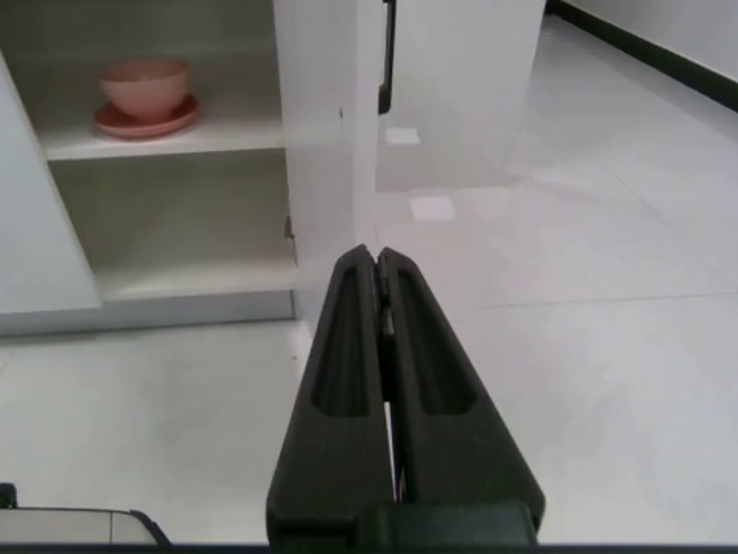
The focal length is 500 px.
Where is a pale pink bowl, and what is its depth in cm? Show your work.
Pixel: (143, 83)
Edge pixels: (103, 90), (188, 90)
Size in the image = 188 - 103 = 85 px
Real size ~ 12.6 cm
Depth = focal length * real size / size in the image = 500 * 12.6 / 85 = 74.1 cm
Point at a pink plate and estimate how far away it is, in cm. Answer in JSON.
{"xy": [113, 120], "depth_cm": 78.3}
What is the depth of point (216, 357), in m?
0.948
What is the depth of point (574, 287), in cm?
107.0
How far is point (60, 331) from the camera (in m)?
1.001
